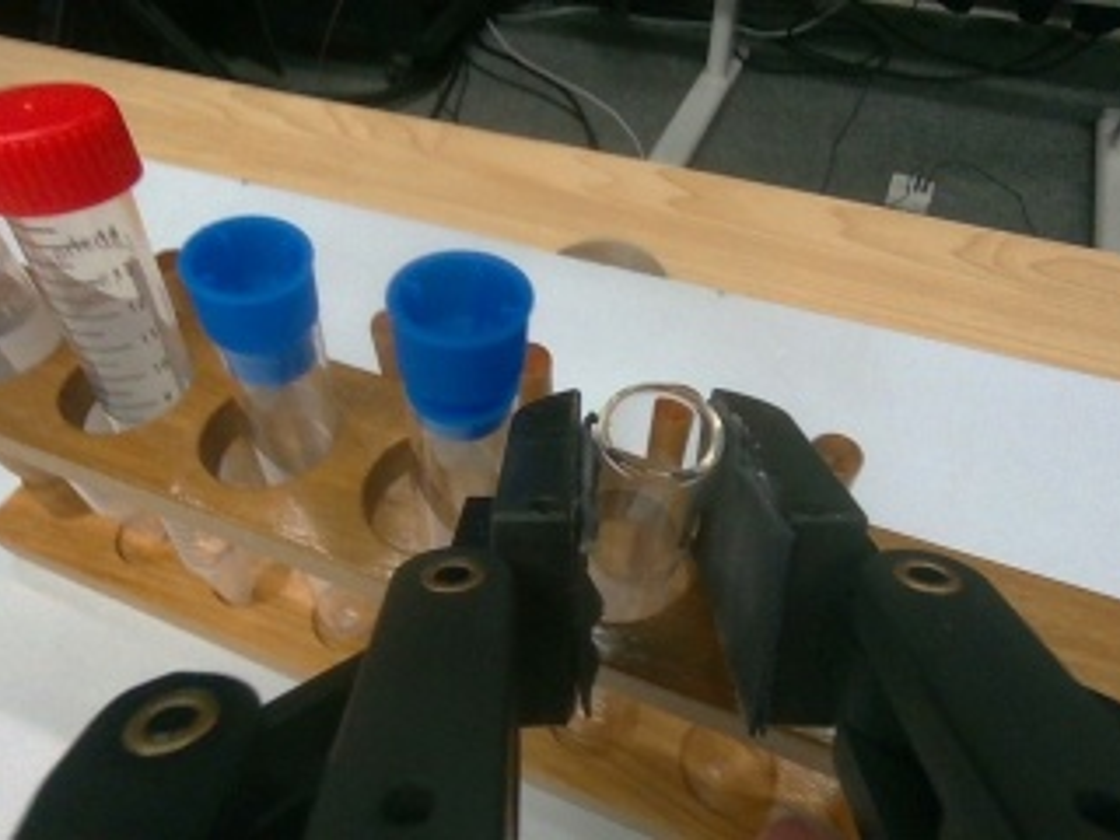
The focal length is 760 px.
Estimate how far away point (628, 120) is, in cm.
151.9
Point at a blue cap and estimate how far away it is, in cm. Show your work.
Position in the image: (460, 299)
Edges: (397, 346), (523, 346)
Apparent size = 523 − 397 = 126 px
Real size ≈ 1.4 cm
Distance = focal length × real size ÷ apparent size = 760 × 1.4 ÷ 126 = 8.4 cm
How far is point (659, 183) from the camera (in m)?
0.343
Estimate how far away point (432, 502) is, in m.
0.113
